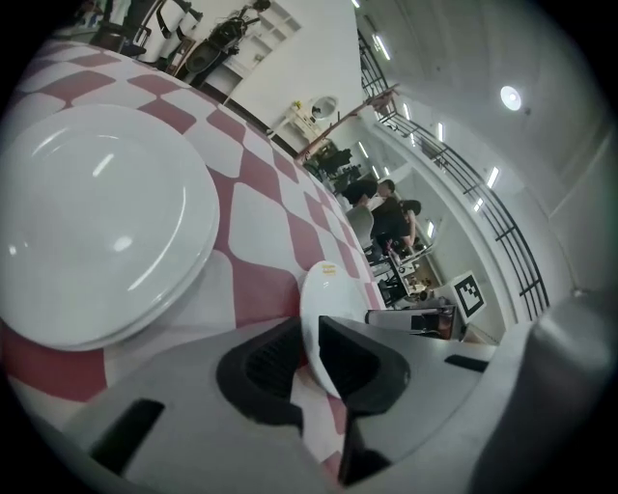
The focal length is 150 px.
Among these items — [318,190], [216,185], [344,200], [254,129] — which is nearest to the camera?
[216,185]

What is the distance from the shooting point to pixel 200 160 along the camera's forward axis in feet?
0.304

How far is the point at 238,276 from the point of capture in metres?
0.095

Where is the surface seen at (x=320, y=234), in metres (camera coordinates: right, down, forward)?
(0.018, -0.019, 0.237)

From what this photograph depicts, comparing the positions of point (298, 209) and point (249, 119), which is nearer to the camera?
point (298, 209)

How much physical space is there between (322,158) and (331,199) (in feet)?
12.914

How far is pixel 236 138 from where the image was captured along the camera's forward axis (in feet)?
0.569

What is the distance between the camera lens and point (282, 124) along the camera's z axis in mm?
2290

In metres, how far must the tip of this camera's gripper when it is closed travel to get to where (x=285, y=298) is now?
0.031

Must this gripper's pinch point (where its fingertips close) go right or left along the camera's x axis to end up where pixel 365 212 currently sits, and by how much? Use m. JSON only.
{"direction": "right", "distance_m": 0.554}

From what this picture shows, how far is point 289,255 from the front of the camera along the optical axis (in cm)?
15.1

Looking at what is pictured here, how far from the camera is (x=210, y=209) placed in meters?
0.087

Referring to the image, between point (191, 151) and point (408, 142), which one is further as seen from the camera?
point (408, 142)

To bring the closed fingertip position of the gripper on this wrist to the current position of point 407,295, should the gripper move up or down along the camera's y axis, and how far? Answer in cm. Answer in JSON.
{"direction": "down", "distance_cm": 54.4}

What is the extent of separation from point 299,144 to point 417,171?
3090 millimetres

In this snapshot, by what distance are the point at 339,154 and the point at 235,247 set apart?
429.3 cm

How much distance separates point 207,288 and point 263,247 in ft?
0.200

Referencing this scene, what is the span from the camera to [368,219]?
135.4cm

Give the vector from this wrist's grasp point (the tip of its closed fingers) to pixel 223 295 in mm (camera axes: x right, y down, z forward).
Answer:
(-60, -23, -31)

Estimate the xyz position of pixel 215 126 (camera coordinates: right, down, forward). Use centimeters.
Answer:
(-12.8, -16.4, 14.6)

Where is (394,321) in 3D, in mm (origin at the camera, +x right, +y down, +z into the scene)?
(118, 104, 171)

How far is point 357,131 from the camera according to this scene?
15.024 feet

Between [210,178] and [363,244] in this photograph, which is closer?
[210,178]

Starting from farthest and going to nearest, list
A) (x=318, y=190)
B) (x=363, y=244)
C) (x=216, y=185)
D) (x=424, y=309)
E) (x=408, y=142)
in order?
(x=408, y=142), (x=363, y=244), (x=318, y=190), (x=424, y=309), (x=216, y=185)

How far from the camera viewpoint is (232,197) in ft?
0.403

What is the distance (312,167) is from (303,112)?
4.873 feet

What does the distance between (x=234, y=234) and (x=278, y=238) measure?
5.0cm
